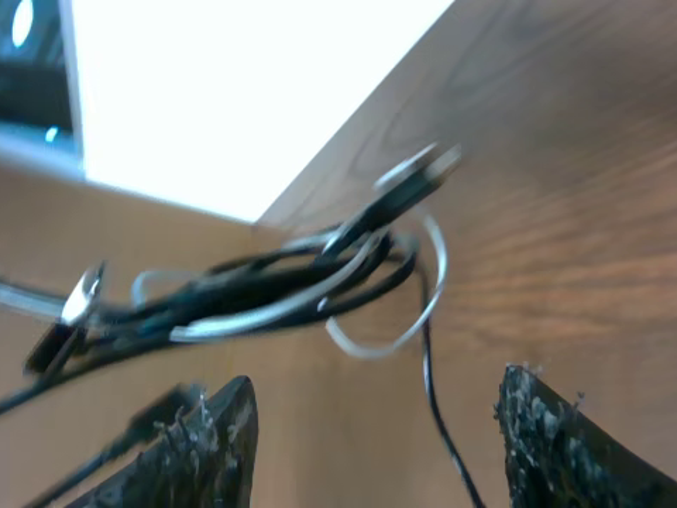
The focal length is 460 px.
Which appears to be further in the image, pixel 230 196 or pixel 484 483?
pixel 230 196

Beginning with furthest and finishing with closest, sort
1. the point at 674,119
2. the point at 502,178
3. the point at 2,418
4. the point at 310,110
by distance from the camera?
the point at 2,418
the point at 310,110
the point at 502,178
the point at 674,119

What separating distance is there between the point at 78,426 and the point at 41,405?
0.236 feet

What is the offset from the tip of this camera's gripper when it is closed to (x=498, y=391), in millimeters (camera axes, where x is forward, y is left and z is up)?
(190, -96, -53)

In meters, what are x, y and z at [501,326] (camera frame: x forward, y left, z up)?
(0.295, -0.107, -0.048)

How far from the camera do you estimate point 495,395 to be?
286mm

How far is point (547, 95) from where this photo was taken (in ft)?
0.997

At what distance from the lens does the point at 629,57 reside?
25.1 cm

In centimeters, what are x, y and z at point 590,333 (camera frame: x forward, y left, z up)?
(23.5, -13.4, -4.2)

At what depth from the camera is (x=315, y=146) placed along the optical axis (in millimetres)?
736

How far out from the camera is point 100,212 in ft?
3.097

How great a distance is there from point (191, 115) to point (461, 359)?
56.9 centimetres

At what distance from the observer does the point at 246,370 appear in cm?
83.6

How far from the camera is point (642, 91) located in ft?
0.785

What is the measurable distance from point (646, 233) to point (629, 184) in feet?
0.101

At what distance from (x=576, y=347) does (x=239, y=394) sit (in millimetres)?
216

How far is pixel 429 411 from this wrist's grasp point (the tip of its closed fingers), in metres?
0.269

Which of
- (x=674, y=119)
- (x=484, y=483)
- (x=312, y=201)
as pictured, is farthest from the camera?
(x=312, y=201)

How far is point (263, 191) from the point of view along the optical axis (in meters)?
0.911

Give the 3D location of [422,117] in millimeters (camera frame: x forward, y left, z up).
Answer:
(460, -86, 138)

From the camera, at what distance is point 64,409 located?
851mm

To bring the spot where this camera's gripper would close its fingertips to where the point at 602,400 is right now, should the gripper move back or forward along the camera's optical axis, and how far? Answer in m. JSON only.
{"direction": "forward", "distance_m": 0.126}

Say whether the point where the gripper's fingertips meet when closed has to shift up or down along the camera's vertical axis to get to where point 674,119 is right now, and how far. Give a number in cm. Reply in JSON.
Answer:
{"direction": "up", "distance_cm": 10.3}

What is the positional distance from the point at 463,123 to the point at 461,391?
0.730 feet

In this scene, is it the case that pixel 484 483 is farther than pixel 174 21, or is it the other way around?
pixel 174 21

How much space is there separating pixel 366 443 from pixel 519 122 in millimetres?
302

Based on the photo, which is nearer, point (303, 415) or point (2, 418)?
point (303, 415)
